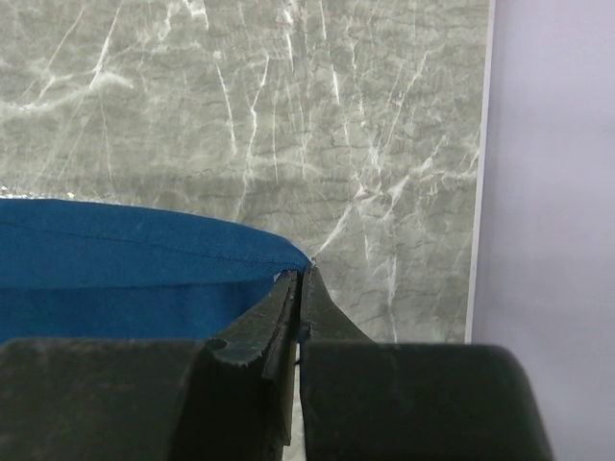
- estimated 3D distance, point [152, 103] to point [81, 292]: 4.7 inches
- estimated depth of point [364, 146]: 10.0 inches
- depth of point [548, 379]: 9.0 inches
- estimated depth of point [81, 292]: 8.3 inches
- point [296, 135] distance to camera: 9.6 inches
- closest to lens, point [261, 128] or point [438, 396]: point [438, 396]
